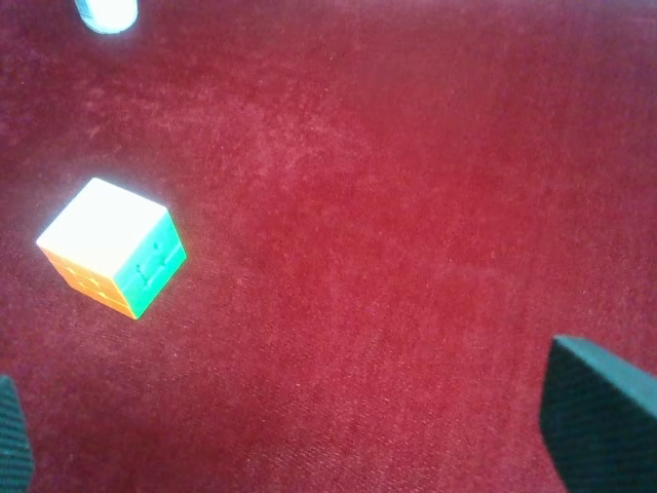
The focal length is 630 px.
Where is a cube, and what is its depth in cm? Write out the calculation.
Pixel: (112, 247)
Endpoints: (67, 205), (165, 285)
Size in pixels = √((165 − 67)² + (285 − 205)²) = 127 px
Physical size ≈ 7.8 cm
Distance from the camera = focal length × physical size ÷ size in pixels = 630 × 7.8 ÷ 127 = 38.7 cm
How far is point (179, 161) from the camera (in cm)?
48.4
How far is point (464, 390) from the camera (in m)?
0.380
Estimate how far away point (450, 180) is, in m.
0.471
